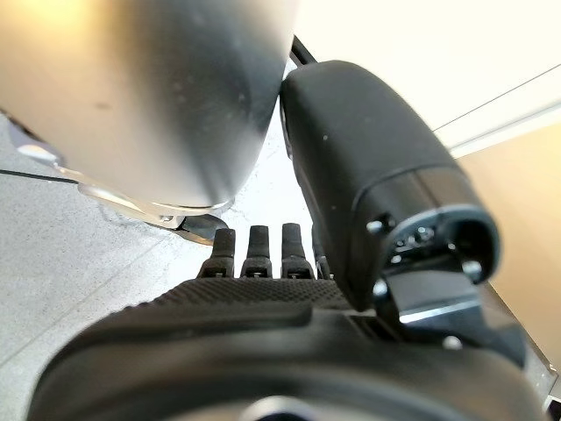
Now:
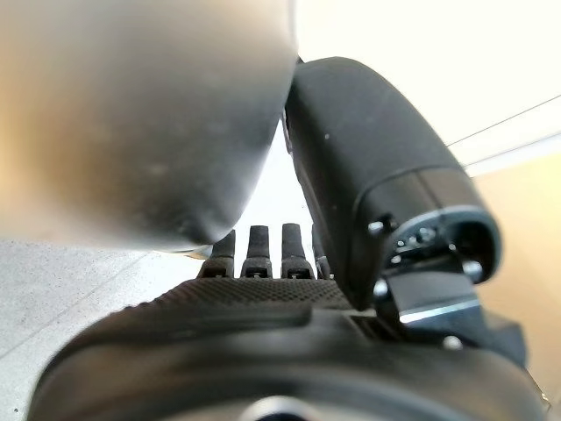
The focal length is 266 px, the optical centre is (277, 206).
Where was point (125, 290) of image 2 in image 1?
[141, 278]
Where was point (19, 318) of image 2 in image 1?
[40, 308]
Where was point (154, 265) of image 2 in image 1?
[167, 252]
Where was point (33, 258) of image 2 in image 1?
[50, 250]
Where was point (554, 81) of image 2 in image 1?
[552, 51]
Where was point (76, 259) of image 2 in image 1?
[91, 249]
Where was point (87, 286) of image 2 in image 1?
[103, 275]
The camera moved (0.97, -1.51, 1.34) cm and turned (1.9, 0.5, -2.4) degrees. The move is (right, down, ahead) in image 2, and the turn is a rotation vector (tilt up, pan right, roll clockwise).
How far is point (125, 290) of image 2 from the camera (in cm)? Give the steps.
Match in image 1: (141, 278)
Lens distortion: small
With the camera's turn undone = (141, 278) rotated by (-1.9, -0.5, 2.4) degrees = (134, 282)
Shift in x = 134 - 125 = 9 px, too small to triangulate
Estimated depth ≈ 57.3 cm
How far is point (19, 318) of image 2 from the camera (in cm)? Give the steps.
Match in image 1: (40, 308)
Lens distortion: small
With the camera's turn undone = (40, 308) rotated by (-1.9, -0.5, 2.4) degrees = (28, 309)
Shift in x = 28 - 19 = 9 px, too small to triangulate
Estimated depth ≈ 51.0 cm
